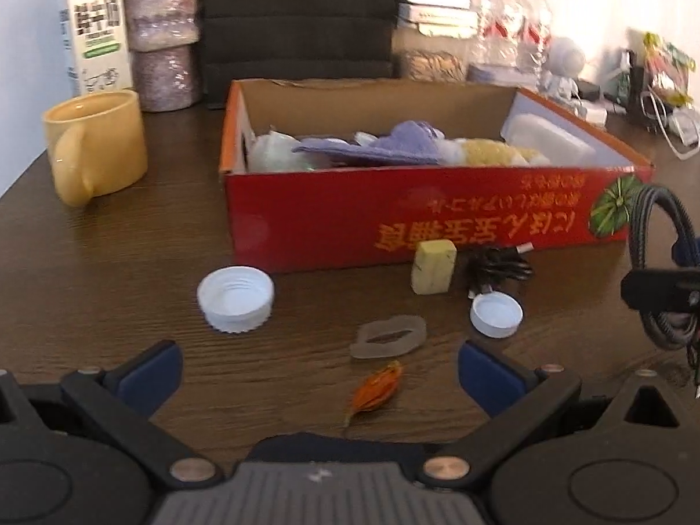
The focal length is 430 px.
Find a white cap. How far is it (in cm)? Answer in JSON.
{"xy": [235, 296], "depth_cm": 23.1}
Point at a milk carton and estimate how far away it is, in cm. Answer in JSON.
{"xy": [93, 31], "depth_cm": 44.0}
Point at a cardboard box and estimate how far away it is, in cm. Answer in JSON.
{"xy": [332, 217], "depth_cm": 25.0}
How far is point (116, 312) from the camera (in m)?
0.239
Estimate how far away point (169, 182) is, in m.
0.385
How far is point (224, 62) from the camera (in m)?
0.549
